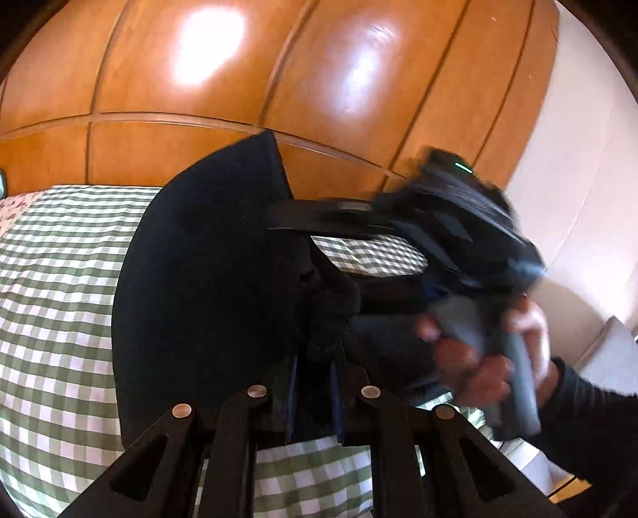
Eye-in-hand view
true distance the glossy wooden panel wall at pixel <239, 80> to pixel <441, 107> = 0.551 m
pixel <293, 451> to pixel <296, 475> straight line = 0.022 m
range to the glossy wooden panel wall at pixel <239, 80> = 0.357 m
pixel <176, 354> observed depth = 0.124 m
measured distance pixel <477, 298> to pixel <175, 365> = 0.182 m
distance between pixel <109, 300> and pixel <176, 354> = 0.172 m
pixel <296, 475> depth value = 0.150 m
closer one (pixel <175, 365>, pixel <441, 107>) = Pixel <175, 365>
